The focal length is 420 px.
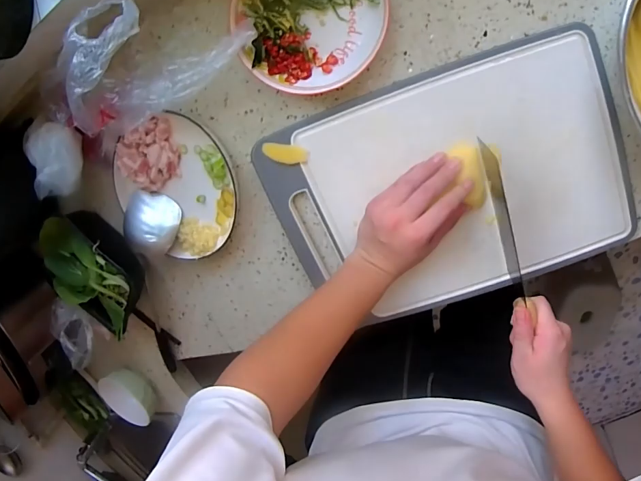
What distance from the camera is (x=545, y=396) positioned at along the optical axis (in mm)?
391

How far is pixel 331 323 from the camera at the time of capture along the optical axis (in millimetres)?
435

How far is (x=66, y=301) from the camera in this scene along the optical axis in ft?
2.12

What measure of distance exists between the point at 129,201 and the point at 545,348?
0.58 metres

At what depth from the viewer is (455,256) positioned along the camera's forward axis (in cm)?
50.4

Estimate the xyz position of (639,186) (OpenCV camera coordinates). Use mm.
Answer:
(395, -53, 415)

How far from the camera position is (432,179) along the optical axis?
43.8 centimetres

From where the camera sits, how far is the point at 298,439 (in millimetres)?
689

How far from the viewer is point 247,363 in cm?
39.6

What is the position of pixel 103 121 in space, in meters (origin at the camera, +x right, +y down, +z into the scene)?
(-0.277, -0.131, 0.461)

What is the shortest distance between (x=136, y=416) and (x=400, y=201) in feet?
2.38

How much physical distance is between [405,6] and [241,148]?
0.873ft

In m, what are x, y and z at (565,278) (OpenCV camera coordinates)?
(0.857, 0.166, 1.323)

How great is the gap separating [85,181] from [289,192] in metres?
0.37

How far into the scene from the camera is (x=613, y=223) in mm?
436

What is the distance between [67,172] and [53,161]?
0.091 feet

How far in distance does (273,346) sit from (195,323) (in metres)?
0.34

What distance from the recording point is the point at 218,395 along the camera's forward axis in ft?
1.19
